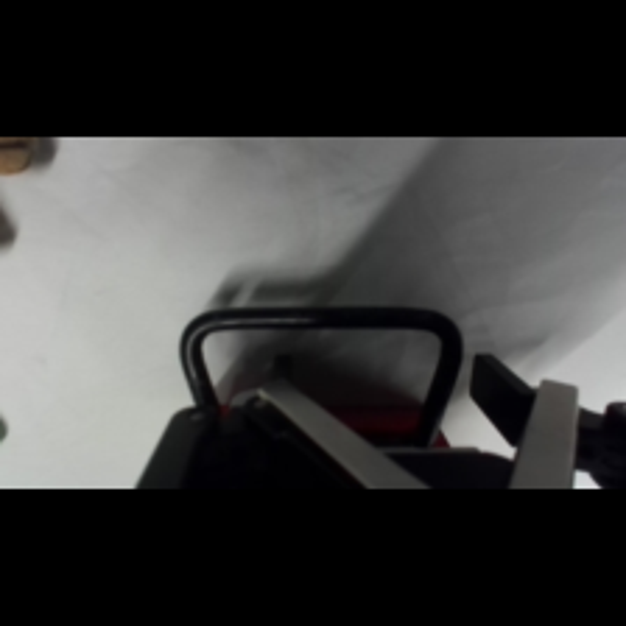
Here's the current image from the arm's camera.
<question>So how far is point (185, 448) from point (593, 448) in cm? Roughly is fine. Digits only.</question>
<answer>12</answer>
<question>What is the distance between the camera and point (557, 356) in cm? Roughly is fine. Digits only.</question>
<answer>16</answer>
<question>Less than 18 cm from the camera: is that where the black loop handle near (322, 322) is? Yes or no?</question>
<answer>yes</answer>
